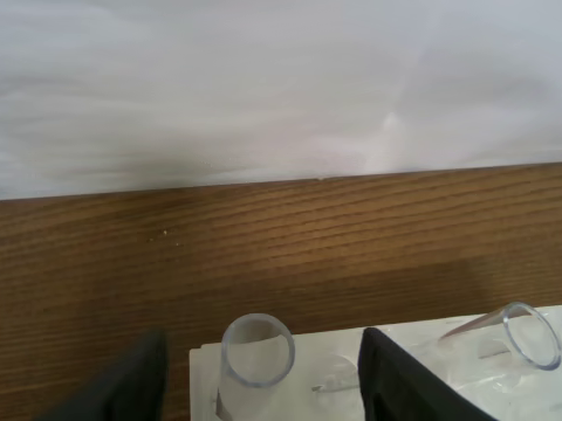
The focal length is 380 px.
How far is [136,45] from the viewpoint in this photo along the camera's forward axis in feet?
0.60

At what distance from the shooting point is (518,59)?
0.23 m

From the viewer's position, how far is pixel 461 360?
0.421 feet

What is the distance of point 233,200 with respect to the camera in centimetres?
26.4

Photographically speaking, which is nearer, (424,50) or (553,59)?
(424,50)

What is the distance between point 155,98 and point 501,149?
25.1 cm

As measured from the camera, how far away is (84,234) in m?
0.24

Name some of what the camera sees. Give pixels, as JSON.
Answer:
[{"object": "rack", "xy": [420, 351]}, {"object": "end test tube", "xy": [256, 351]}]

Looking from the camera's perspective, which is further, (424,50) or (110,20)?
(424,50)

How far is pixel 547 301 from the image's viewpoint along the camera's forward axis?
0.817 feet

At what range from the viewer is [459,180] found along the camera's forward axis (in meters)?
0.29

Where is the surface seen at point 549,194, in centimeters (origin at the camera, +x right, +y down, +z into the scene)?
(20.5, -1.2, 29.8)

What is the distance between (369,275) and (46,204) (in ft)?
0.72

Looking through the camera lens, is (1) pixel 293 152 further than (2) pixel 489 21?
Yes

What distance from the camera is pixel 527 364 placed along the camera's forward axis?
0.426 feet

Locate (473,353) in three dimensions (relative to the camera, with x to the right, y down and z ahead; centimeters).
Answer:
(6.5, 4.8, 13.0)

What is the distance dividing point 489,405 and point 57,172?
0.849 feet

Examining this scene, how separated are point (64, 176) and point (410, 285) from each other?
23.5 centimetres
